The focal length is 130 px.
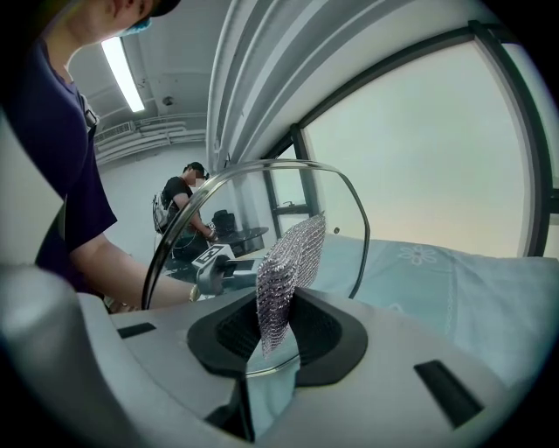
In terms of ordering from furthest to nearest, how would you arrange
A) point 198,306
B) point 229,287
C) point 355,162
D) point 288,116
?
point 288,116
point 355,162
point 229,287
point 198,306

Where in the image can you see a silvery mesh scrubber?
(289, 268)

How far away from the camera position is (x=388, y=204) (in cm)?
74.4

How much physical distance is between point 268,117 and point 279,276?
1518mm

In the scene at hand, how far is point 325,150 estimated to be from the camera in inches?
42.92

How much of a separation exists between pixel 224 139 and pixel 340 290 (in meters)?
1.995

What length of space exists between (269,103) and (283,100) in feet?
0.840

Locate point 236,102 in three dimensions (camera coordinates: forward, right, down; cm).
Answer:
(93.1, -38.3, -109.7)

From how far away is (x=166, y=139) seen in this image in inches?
75.88

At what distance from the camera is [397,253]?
0.408 meters

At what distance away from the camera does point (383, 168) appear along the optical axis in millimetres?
706

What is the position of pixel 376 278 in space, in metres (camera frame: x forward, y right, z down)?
(0.326, 0.297, 0.168)

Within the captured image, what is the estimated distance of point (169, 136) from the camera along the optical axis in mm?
1874

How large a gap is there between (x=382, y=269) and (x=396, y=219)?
599 millimetres

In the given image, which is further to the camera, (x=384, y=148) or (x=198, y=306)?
(x=384, y=148)

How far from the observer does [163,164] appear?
6.831 ft

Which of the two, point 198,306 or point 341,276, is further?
point 341,276

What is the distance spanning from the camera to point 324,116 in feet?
3.167
